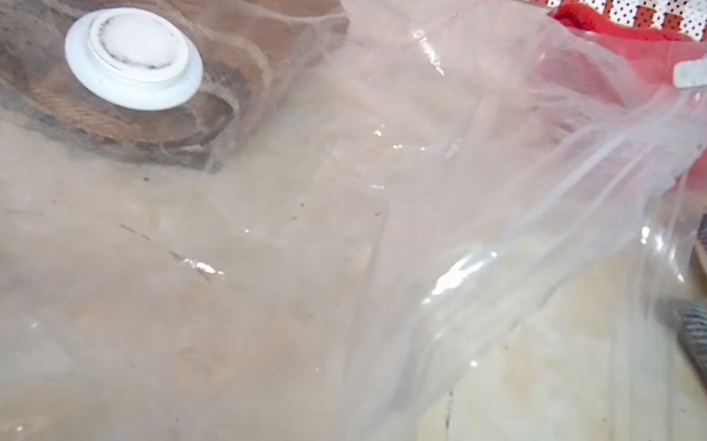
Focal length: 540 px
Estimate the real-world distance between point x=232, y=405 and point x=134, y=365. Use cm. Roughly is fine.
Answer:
4 centimeters
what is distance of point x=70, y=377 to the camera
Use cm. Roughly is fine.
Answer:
18 centimeters
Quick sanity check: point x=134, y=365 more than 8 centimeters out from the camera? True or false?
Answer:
True
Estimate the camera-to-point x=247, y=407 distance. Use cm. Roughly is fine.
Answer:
19 centimeters
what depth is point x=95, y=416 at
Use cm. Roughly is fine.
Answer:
17 centimeters
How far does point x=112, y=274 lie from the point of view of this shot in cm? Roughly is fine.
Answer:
20 centimeters
